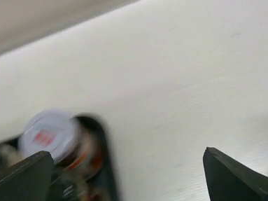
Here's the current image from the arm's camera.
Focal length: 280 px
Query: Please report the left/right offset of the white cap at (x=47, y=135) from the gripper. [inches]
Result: left: 3.4 inches
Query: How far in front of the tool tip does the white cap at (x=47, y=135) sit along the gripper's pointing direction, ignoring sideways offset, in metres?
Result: 0.093 metres
